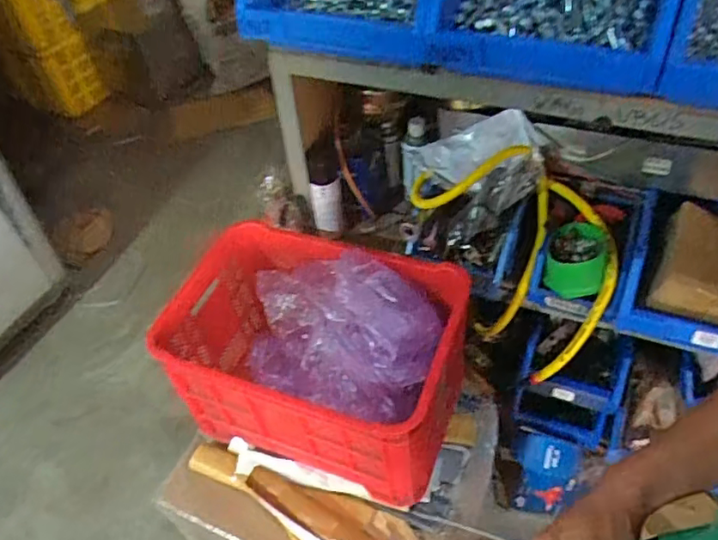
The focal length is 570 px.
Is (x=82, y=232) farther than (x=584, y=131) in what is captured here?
Yes

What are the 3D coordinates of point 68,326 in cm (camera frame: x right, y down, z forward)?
(-93.6, 18.1, 184.7)

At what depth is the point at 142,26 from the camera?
6.798 ft

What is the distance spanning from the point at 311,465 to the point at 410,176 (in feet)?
2.058

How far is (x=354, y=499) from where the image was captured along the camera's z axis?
3.743ft

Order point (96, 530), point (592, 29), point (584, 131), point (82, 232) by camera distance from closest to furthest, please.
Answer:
point (592, 29)
point (584, 131)
point (96, 530)
point (82, 232)

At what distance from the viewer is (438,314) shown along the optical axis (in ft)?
3.533

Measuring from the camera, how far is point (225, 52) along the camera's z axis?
2.120 meters

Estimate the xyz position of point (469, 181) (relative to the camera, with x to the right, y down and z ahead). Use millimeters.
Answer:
(200, -161, 1038)

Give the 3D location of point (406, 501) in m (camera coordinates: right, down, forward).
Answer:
(0.089, 0.431, 1.068)

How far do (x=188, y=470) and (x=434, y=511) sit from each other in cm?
51.1

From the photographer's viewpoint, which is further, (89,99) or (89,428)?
(89,99)

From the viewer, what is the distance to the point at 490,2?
85.4 centimetres

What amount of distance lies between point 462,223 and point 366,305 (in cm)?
24.7

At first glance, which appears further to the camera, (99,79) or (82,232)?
(99,79)

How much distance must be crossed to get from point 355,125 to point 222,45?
44.40 inches

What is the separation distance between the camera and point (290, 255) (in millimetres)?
1174

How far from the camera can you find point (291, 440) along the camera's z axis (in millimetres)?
1081

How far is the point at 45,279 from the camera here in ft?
5.826

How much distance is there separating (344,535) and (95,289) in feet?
4.035

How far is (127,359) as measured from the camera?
1.727 meters

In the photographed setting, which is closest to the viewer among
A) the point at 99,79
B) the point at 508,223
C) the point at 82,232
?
the point at 508,223

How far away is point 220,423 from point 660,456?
835 mm
